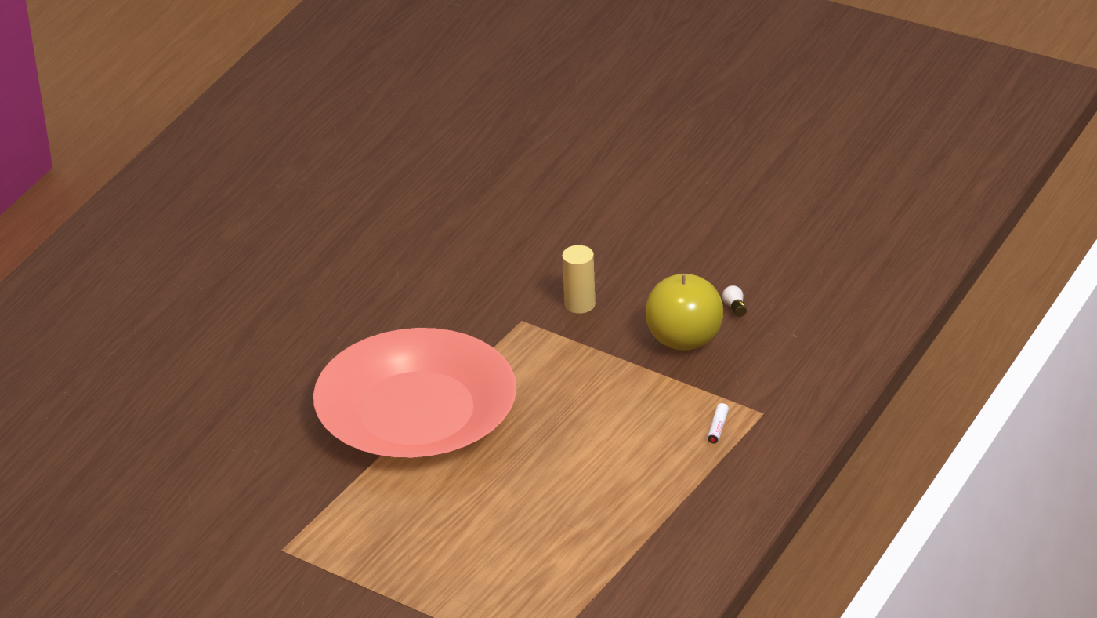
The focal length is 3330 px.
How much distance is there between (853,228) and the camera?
315.4 centimetres

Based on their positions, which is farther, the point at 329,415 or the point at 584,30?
the point at 584,30

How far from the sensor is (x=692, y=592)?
276.7cm

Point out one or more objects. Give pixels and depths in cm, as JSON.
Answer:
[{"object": "battery", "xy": [718, 423], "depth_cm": 291.9}, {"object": "cylinder", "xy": [578, 278], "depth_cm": 304.3}]

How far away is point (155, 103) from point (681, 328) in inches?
82.22

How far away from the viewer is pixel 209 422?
9.729 feet

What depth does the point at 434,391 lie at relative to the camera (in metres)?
2.979

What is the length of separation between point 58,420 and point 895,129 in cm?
88.1

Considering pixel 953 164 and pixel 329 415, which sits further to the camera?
pixel 953 164

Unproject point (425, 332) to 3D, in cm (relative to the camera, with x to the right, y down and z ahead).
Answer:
(-11.1, 2.1, 301.8)

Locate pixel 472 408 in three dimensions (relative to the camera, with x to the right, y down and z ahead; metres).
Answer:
(-0.067, 0.089, 2.958)

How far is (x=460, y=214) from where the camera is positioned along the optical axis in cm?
319.6

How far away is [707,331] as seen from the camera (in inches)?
117.63

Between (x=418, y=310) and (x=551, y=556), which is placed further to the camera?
(x=418, y=310)

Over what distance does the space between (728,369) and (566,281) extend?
0.577ft

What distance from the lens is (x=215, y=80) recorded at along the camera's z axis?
496.2 centimetres

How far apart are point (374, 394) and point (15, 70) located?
1811mm

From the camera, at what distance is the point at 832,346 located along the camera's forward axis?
3.016 meters
